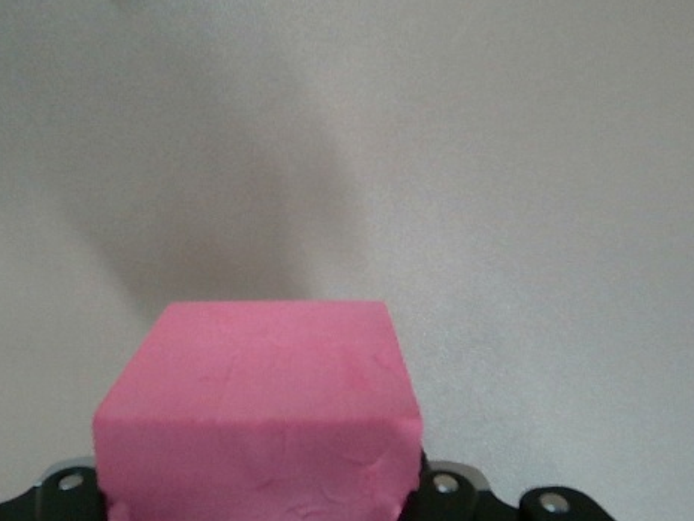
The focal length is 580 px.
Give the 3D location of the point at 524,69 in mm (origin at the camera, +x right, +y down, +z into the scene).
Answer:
(67, -72, 219)

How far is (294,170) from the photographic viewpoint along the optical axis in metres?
0.220

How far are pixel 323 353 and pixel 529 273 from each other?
12.9 centimetres

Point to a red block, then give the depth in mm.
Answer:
(260, 442), 105 mm

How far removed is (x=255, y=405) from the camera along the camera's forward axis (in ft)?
0.359

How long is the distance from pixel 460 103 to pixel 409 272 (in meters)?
0.068

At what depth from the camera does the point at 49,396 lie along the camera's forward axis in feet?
0.760

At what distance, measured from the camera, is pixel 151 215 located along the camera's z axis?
0.220m

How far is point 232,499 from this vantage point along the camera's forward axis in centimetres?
10.8

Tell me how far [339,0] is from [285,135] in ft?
0.174

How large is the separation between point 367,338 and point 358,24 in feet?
0.418

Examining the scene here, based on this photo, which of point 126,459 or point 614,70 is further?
point 614,70

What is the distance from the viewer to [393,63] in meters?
0.215

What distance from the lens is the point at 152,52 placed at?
0.208 meters

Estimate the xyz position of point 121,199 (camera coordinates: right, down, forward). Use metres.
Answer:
(-0.087, -0.024, 0.218)

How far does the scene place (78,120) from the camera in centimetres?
21.0

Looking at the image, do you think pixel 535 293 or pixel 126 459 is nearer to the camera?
pixel 126 459
